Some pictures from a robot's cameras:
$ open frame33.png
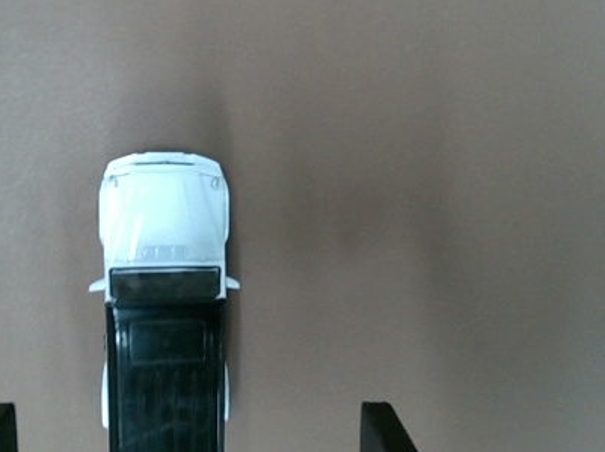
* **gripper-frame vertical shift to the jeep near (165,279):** 0.027 metres up
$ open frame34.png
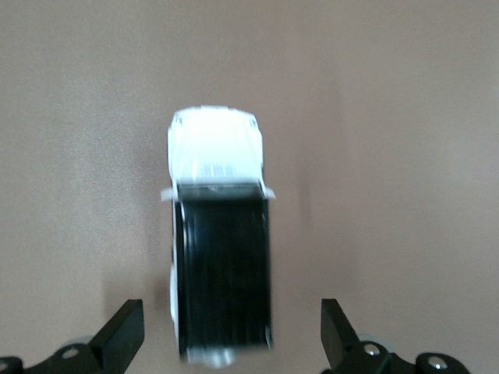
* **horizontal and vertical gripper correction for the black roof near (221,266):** 0.002 metres left / 0.035 metres up
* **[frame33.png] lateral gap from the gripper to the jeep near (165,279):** 0.012 metres left
